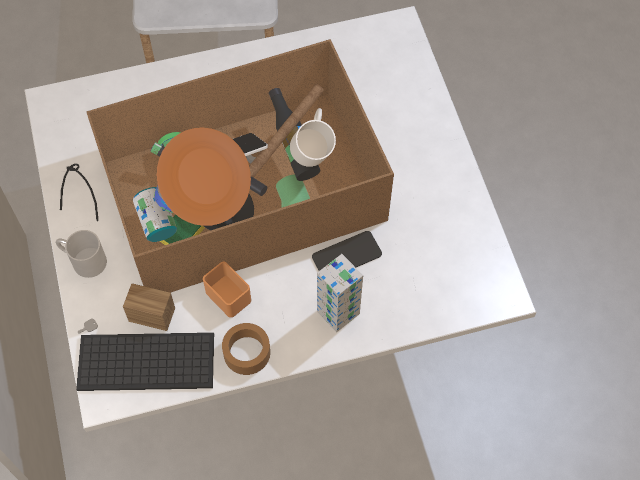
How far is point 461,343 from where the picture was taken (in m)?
3.201

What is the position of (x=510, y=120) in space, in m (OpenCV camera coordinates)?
(0.644, -0.404, 3.573)

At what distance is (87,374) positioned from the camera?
92.37 inches

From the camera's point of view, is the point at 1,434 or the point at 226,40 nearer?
the point at 1,434

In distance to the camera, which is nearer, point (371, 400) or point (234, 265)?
point (234, 265)

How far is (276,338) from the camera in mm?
2405

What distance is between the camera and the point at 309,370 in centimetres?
237.2

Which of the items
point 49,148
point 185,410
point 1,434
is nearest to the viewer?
point 1,434

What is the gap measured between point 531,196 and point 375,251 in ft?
3.622

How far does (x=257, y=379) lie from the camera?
236.0 centimetres

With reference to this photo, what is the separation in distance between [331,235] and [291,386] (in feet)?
2.566

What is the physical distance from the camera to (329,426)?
3.080 m

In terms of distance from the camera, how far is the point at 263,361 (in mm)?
2340

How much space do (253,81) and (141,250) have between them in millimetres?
487

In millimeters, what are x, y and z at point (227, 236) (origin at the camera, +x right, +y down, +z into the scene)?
(-203, -8, 2322)

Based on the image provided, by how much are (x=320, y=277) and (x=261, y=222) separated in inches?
7.44

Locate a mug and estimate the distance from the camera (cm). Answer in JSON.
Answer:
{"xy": [84, 253], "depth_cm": 249.9}

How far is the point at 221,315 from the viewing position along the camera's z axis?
2431mm
